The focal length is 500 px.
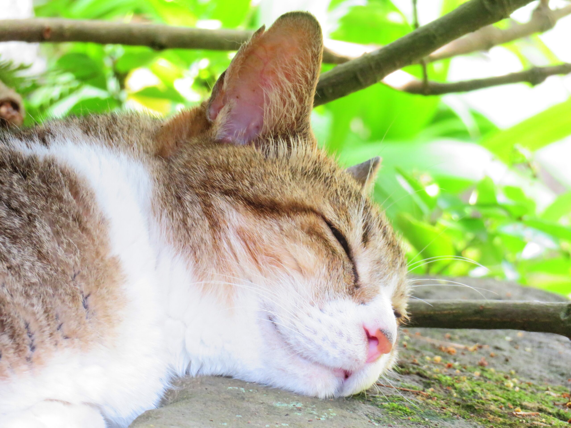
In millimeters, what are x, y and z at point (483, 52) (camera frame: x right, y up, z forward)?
(1584, 1288, 4000)

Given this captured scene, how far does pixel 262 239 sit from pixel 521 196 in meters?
2.62

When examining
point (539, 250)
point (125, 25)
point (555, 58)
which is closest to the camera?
point (125, 25)

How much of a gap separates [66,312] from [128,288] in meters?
0.19

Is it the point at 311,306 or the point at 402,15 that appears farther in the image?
the point at 402,15

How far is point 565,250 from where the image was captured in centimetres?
343

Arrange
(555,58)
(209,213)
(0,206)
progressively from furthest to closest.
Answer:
(555,58), (209,213), (0,206)

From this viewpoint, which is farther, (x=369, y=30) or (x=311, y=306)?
(x=369, y=30)

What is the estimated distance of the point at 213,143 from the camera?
171 cm

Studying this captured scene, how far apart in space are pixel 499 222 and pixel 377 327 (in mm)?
2406

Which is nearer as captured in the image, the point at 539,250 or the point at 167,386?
the point at 167,386

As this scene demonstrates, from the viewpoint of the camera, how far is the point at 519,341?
2.60m

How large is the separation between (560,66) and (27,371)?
259cm

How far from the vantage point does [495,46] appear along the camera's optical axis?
2.85 metres

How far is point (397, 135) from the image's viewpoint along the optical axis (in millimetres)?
4723

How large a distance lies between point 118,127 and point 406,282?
122 cm

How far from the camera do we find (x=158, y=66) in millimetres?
4168

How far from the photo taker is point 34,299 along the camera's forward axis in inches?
47.6

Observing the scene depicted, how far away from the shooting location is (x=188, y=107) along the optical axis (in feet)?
6.08

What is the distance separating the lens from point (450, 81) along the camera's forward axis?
176 inches

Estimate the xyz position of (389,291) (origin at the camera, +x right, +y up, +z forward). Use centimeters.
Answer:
(37, -27, 176)

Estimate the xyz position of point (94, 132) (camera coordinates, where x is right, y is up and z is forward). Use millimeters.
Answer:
(-668, 284, 1755)

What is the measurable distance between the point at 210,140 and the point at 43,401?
3.04ft
